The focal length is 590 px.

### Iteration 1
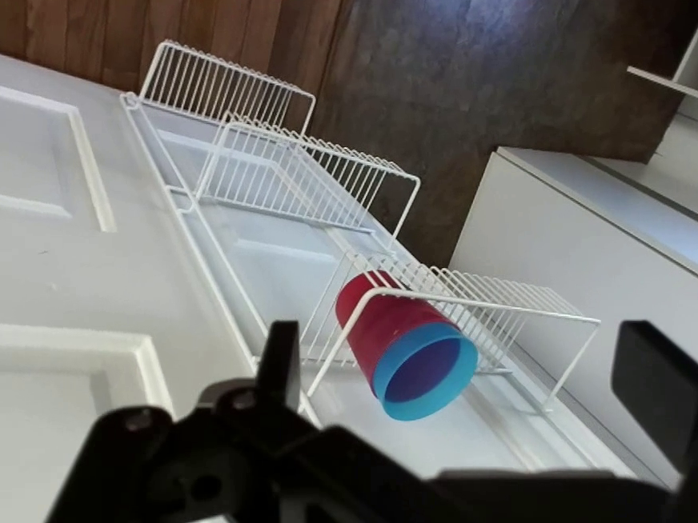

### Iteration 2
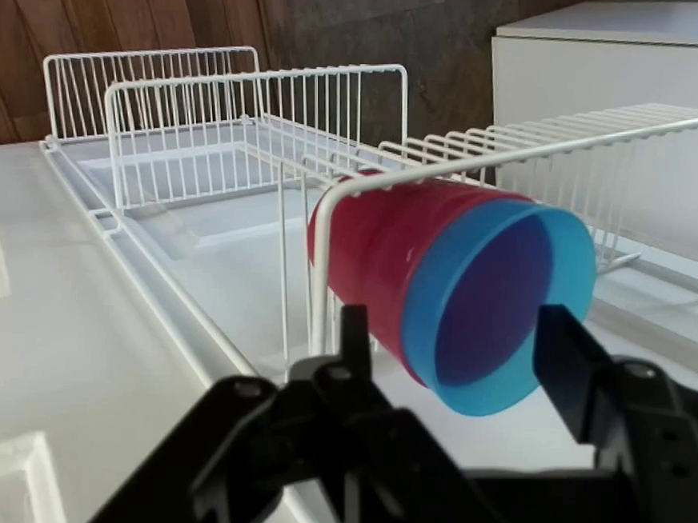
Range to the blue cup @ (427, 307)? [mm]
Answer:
194 mm.
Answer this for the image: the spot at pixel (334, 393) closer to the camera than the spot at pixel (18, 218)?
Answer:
Yes.
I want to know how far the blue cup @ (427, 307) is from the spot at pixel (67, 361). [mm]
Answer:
237 mm.
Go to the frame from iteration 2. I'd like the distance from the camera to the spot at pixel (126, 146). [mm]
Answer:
847 mm.
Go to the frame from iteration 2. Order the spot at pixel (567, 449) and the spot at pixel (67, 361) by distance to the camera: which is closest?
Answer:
The spot at pixel (567, 449).
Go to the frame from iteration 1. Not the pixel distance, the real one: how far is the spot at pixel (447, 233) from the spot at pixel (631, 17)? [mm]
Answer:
693 mm.
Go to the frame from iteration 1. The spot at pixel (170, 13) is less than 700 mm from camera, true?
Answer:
No.
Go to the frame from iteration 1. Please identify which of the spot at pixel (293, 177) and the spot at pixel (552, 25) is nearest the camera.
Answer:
The spot at pixel (293, 177).
